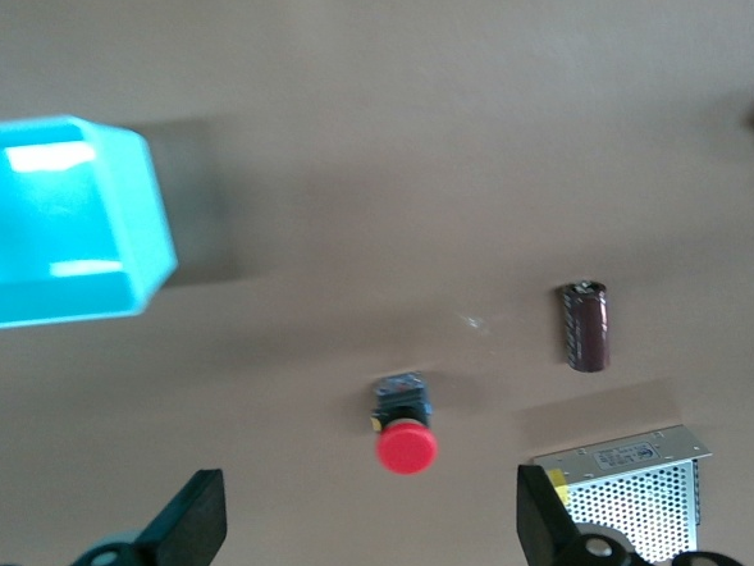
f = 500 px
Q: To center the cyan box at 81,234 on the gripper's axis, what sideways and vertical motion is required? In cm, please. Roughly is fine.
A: 21 cm left and 9 cm up
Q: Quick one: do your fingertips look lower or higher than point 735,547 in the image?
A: higher
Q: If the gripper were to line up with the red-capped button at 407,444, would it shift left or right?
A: right
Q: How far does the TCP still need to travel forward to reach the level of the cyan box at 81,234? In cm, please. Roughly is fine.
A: 18 cm
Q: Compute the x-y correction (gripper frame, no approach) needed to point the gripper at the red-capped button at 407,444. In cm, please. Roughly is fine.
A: 1 cm right and 5 cm down
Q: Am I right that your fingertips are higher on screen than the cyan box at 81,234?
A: no
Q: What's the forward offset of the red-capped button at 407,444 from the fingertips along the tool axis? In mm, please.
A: 149 mm
